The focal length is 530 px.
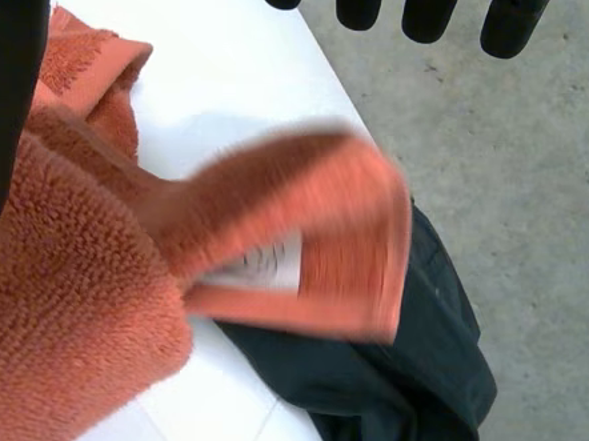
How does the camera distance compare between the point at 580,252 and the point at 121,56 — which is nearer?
the point at 121,56

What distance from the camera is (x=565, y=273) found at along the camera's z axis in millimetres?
697

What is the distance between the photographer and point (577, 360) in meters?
0.734

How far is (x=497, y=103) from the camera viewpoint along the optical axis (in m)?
0.649

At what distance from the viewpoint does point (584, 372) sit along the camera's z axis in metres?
0.737

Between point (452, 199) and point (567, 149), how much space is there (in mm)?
145

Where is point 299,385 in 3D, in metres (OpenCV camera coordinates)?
(0.002, 0.096, 0.306)

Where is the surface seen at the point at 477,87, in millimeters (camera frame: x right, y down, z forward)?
(222, -162, 650)

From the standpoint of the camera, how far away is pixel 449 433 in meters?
0.309

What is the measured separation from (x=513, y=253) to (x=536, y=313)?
0.093 m

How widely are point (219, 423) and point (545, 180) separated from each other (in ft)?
1.795

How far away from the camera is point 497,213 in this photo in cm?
69.7

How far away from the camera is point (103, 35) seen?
9.71 inches

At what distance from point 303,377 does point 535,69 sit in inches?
19.53

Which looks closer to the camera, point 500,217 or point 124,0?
point 124,0

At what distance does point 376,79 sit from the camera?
68.6 centimetres

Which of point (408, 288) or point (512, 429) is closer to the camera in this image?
point (408, 288)
